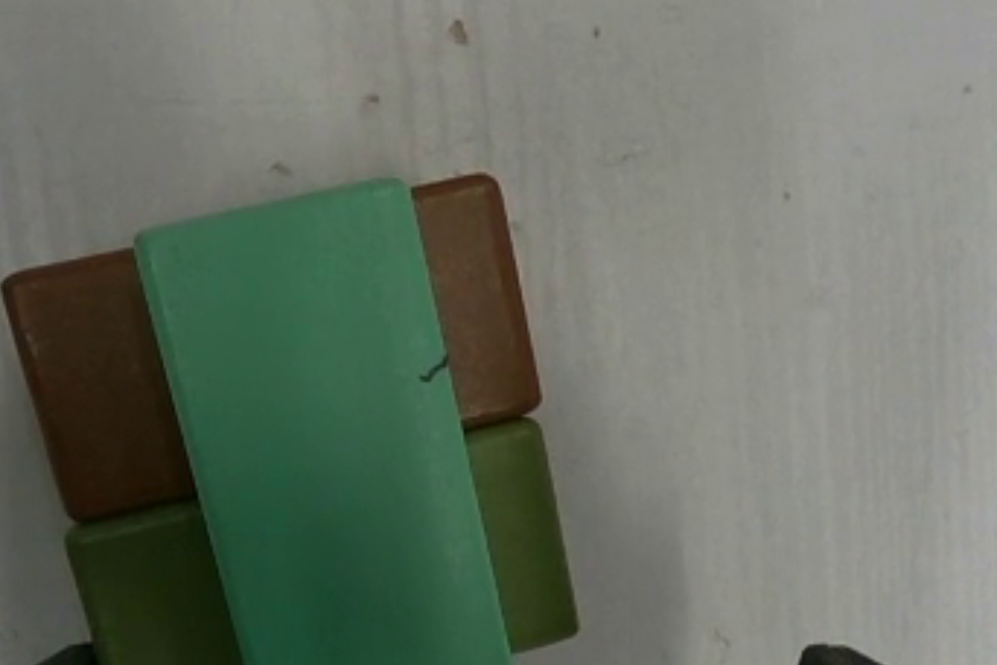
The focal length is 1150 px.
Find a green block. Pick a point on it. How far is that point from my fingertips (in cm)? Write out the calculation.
Where the fingertips would meet: pixel (464, 643), depth ≈ 14.9 cm
Green block: pixel (292, 304), depth ≈ 12.2 cm
Forward = object depth − fingertip depth = 12.2 − 14.9 = -2.7 cm
Right of the fingertips ≈ -1.8 cm
Down from the fingertips ≈ -3.9 cm
Distance = √(forward² + right² + down²) = √((-2.7)² + (-1.8)² + (-3.9)²) = 5.1 cm
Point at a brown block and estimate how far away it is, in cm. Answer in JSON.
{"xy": [80, 313], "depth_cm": 13.0}
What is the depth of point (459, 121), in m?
0.16
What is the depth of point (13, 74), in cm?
15.1
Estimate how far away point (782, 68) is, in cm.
17.2
